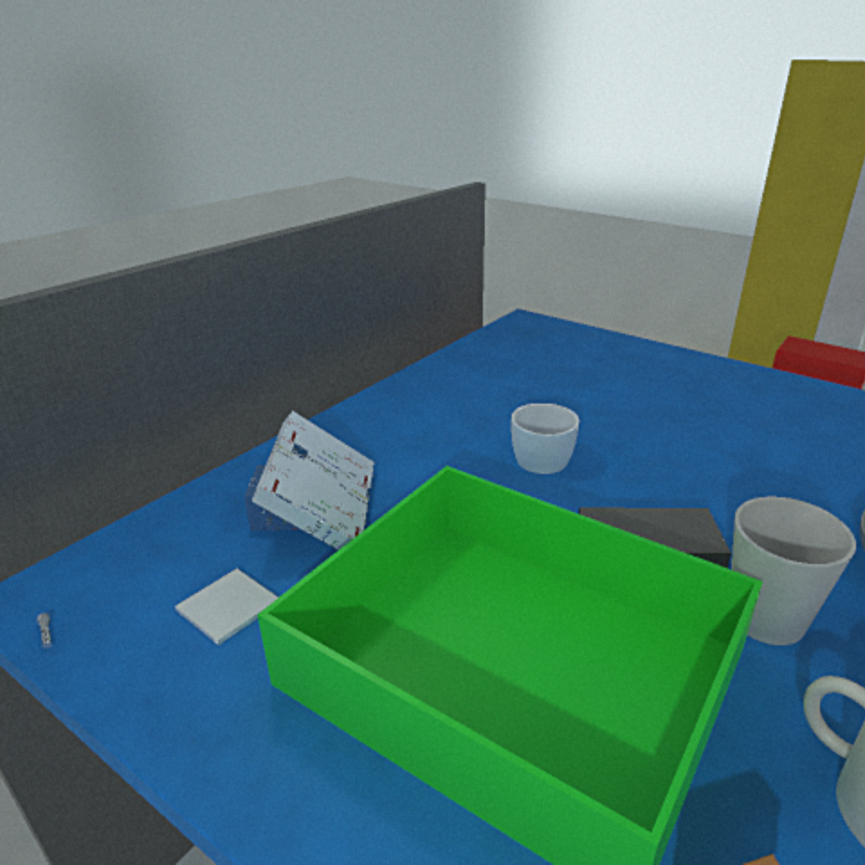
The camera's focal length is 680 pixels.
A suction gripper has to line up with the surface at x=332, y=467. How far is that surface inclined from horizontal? 39°.
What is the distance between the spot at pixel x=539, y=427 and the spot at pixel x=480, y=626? 31 cm.
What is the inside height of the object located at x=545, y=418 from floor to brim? 5 cm.
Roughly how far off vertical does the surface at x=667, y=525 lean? 90°.
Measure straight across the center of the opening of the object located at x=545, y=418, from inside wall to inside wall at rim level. 7 cm.
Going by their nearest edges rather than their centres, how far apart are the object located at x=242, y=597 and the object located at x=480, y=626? 6 cm.
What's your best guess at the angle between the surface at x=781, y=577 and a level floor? 82°.
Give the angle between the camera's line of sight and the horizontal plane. 30°.
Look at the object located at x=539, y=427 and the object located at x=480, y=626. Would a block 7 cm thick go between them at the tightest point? Yes.
